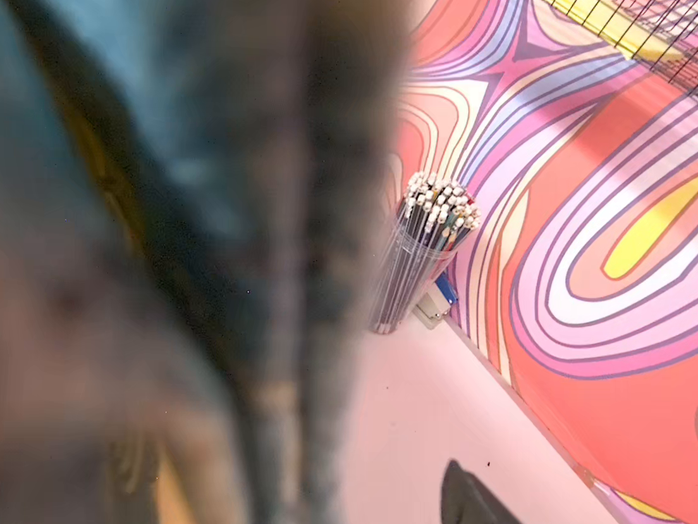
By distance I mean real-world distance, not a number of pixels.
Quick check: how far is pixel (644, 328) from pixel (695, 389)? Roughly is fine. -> Approx. 7 cm
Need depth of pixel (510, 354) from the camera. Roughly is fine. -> Approx. 62 cm
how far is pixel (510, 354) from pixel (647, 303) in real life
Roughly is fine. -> Approx. 17 cm
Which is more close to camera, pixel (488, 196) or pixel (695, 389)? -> Pixel (695, 389)
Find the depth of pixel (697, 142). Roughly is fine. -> Approx. 45 cm
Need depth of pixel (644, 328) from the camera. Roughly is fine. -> Approx. 51 cm
